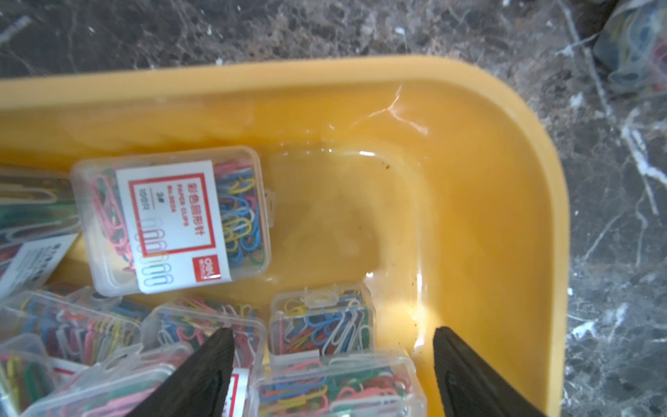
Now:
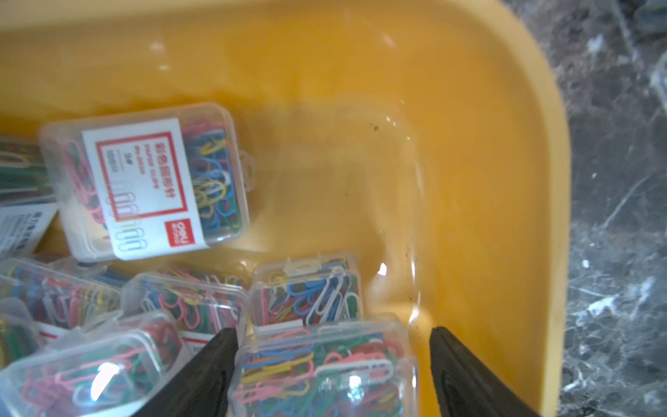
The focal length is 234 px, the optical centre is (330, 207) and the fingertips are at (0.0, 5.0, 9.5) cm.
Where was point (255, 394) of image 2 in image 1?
out of view
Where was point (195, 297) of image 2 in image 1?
[213, 329]
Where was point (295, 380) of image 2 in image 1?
[311, 415]
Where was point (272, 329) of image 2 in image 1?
[288, 359]
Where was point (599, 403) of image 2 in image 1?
out of view
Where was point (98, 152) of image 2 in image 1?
[130, 191]
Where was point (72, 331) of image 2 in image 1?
[92, 367]
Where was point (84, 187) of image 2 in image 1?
[110, 221]
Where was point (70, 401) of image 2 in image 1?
out of view
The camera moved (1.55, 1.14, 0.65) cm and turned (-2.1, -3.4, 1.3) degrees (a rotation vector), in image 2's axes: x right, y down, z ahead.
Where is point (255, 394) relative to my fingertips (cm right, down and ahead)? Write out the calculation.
In image 1: out of view, so can't triangulate
Depth by eye: about 8.4 cm
Right of the camera: about -2.7 cm
Down from the camera: about 6.3 cm
Offset = (right, down, depth) - fingertips = (-2.7, 6.3, 8.4) - (0.0, 5.0, 9.5) = (-2.7, 1.3, -1.1) cm
Would the fingertips close on that exact spot? maybe
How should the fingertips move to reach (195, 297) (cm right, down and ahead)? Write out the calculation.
In image 1: (213, 329)
Lens distortion: small
With the camera's turn undone = (213, 329) rotated by (2.1, 3.4, -1.3) degrees = (234, 318)
Shift in x = 234 - 195 = 39 px
Pixels from centre = 234 - 330 = -96 px
Depth = (focal length * move right - pixels from centre * move ahead) / shift = (234 * 1.55 - (-96) * 0.65) / 39 = (362.7 - (-62.4)) / 39 = 425.1 / 39 = 10.9 cm
Right of the camera: about -6.3 cm
Down from the camera: about 3.9 cm
Offset = (right, down, depth) - fingertips = (-6.3, 3.9, 10.9) - (0.0, 5.0, 9.5) = (-6.3, -1.1, 1.4) cm
Would the fingertips close on that exact spot? no
